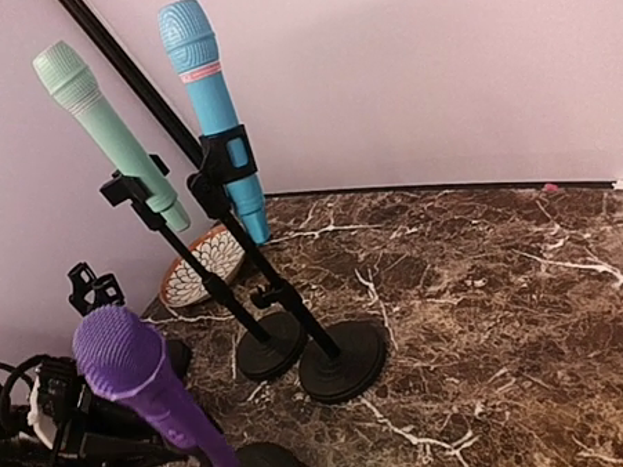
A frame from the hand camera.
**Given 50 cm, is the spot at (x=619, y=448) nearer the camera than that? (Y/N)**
Y

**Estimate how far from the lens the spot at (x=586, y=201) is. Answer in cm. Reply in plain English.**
About 53.3 cm.

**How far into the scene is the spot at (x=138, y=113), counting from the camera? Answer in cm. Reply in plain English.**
96.6 cm.

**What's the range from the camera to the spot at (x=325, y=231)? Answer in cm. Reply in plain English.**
Estimated at 78.7 cm.

